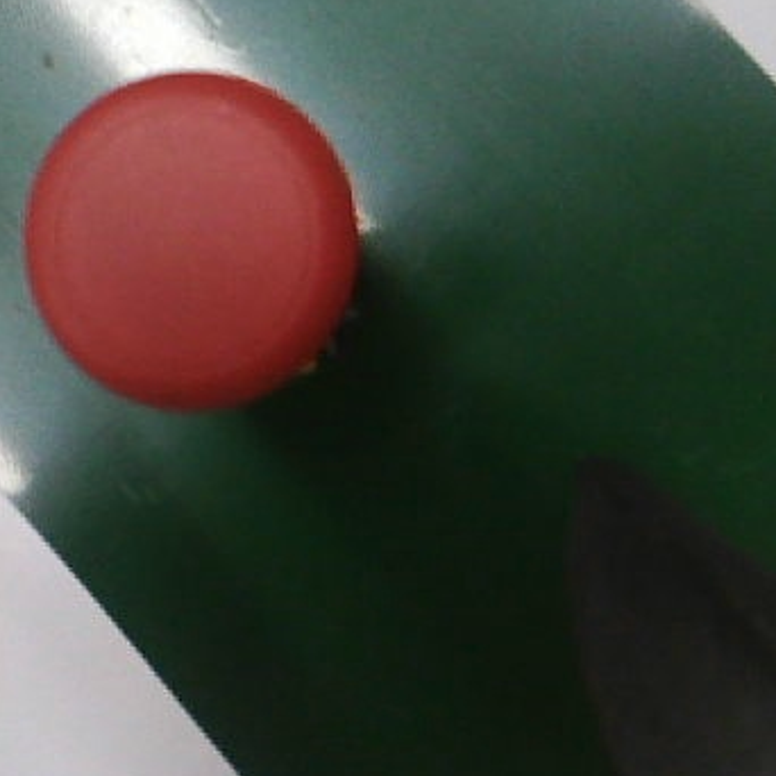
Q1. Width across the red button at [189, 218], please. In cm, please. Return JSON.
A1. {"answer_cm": 3.2}

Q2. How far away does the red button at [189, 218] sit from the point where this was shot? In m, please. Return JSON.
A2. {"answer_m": 0.105}

